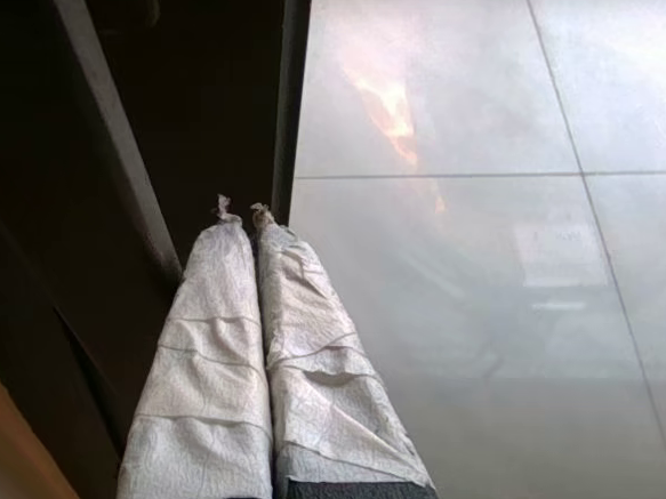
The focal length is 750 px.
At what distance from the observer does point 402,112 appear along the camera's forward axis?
1526 millimetres

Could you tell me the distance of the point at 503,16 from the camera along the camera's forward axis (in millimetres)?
1680

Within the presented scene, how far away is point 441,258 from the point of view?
1363 millimetres

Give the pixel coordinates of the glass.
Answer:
[592, 210]

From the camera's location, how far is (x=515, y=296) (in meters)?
1.339

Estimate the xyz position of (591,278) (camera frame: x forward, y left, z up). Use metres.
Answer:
(1.370, -0.424, -0.051)

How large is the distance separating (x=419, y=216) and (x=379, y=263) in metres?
0.123

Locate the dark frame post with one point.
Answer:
(226, 73)

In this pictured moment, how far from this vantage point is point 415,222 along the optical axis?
1.396 metres

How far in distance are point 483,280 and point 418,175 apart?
23.6 centimetres

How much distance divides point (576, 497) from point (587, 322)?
293 mm

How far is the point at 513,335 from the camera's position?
1300mm

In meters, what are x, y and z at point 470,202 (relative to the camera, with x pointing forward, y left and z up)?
(1.430, -0.238, 0.081)

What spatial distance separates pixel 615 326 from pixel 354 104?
615 mm

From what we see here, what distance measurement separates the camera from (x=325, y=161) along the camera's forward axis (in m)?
1.450

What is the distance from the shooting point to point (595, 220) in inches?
56.54
